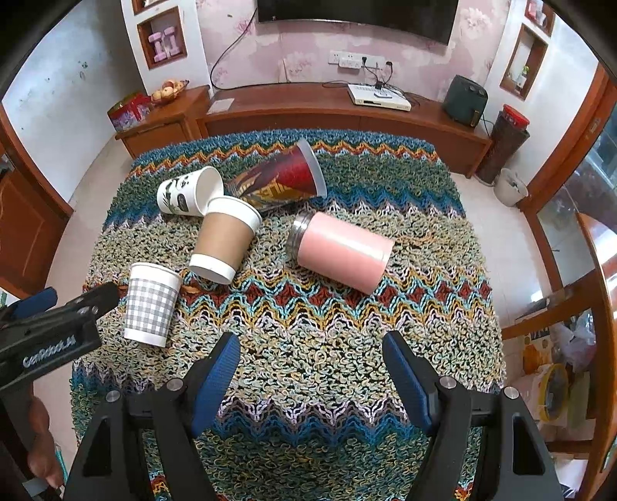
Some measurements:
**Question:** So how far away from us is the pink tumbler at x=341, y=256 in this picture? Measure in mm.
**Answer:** Roughly 235 mm

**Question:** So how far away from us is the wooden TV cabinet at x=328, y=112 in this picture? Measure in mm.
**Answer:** Roughly 1004 mm

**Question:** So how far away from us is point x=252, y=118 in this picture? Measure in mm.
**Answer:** Roughly 1025 mm

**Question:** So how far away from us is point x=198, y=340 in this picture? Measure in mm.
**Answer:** Roughly 249 mm

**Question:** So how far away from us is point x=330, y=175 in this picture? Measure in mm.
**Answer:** Roughly 356 mm

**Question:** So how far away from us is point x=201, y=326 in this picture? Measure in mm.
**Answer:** Roughly 258 mm

